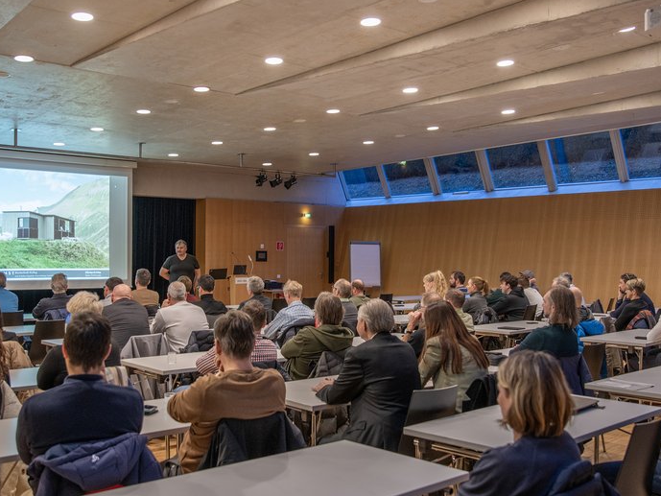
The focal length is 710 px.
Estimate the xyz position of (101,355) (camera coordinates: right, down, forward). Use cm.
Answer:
(-86, 40, 261)

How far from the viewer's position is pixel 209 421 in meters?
2.79

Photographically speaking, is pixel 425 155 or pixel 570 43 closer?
pixel 570 43

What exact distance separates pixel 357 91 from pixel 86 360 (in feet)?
21.1

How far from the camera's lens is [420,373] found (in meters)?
4.32

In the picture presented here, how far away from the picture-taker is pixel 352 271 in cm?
1651

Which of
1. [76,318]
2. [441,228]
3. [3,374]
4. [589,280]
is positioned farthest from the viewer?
[441,228]

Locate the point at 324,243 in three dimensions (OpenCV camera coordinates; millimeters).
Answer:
(-152, -121, 18047)

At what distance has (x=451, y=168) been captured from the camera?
15.7 m

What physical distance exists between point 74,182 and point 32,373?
9376 mm

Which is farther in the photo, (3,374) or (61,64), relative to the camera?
(61,64)

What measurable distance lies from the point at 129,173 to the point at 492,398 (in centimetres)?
1155

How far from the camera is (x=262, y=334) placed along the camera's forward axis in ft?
19.3

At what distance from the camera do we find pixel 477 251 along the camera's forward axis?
15041mm

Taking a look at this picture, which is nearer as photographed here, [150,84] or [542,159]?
[150,84]

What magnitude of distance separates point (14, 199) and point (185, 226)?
412 centimetres

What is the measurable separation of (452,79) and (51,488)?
22.0 ft

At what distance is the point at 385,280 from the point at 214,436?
555 inches

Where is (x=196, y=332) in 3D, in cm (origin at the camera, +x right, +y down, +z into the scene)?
(-116, 73, 604)

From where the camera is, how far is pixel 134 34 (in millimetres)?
6499

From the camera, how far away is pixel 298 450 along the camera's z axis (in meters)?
2.85

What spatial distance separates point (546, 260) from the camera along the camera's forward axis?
13919 millimetres

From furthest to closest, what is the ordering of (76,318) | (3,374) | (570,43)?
(570,43) → (3,374) → (76,318)
